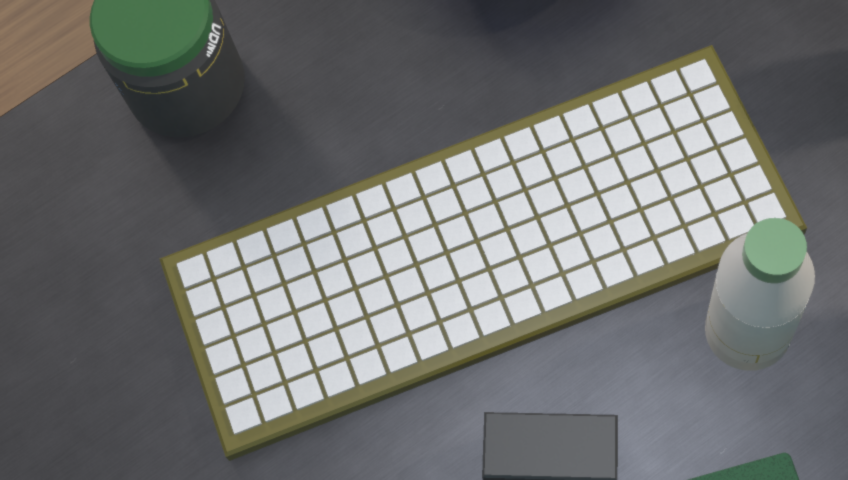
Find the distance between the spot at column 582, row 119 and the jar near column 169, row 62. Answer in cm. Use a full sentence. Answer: A string stretched from the spot at column 582, row 119 to the jar near column 169, row 62 would measure 24.5 cm.
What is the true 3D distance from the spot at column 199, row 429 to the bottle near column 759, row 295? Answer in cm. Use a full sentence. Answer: The distance separating the spot at column 199, row 429 and the bottle near column 759, row 295 is roughly 33.1 cm.
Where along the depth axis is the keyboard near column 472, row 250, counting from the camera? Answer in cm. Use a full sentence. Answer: By my estimate, the keyboard near column 472, row 250 is 89.5 cm from the camera.
